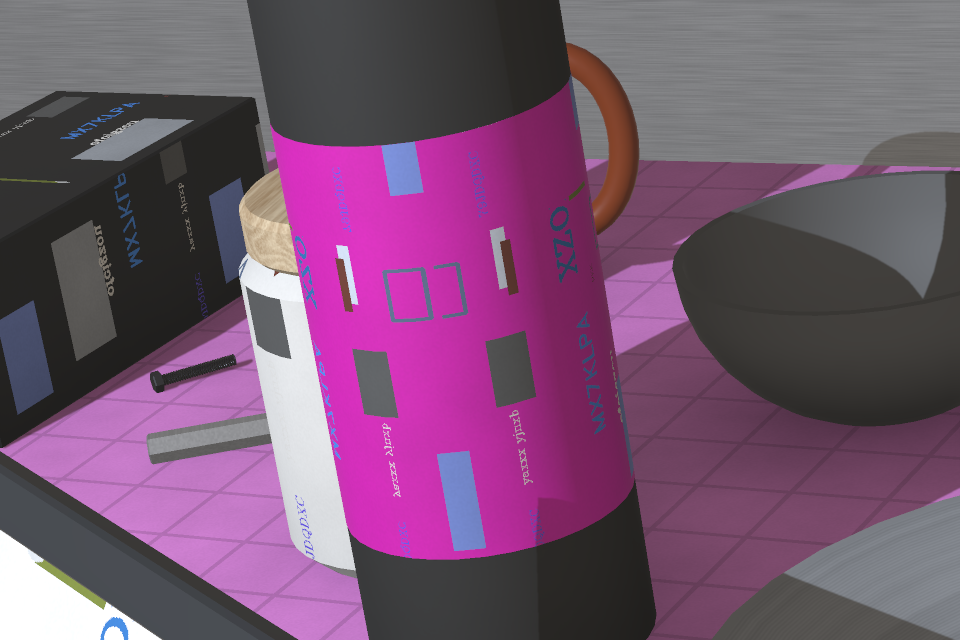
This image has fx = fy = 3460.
Relative to the camera, the bolt at column 189, row 372 sits at a depth of 44.4 inches.
The point at column 820, row 438 has a depth from the camera of 39.5 inches.
Looking at the point at column 638, row 122 and the point at column 642, row 293, the one further back is the point at column 638, row 122.
The estimated depth of the point at column 520, row 498 from the camera is 33.9 inches.
Straight-line distance, the bolt at column 189, row 372 to the point at column 638, row 122: 14.3 inches.
The point at column 771, row 350 lies at roughly 38.4 inches from the camera.
Measured from the camera, the point at column 111, row 441 is 43.0 inches away.
The depth of the point at column 881, row 231 is 41.9 inches.
